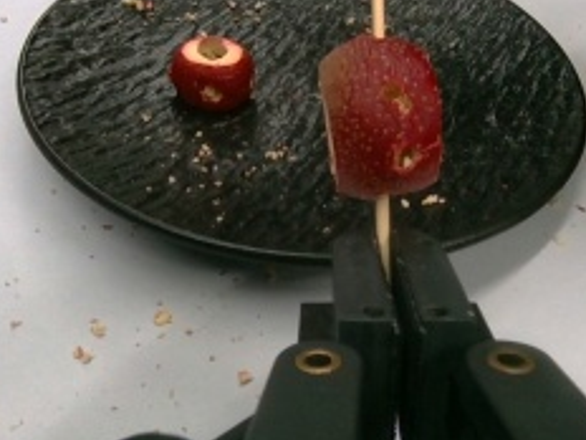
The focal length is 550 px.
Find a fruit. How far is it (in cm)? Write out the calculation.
Pixel: (375, 72)
Edges: (372, 37), (394, 192)
Span in the image = √((394 - 372)² + (192 - 37)²) = 157 px
Real span ≈ 2.4 cm
Distance = focal length · real span / span in the image = 550 · 2.4 / 157 = 8.4 cm
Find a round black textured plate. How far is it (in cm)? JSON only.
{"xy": [215, 178], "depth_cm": 17.3}
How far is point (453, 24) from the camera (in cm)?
24.9
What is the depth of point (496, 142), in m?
0.197
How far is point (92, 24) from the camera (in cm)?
21.5
